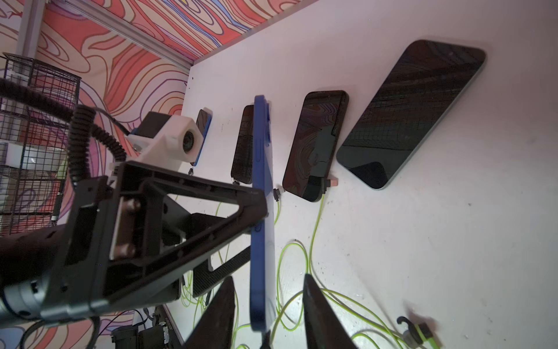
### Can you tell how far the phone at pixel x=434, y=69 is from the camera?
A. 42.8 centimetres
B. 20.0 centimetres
B

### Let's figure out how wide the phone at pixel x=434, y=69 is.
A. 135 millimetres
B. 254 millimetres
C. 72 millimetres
C

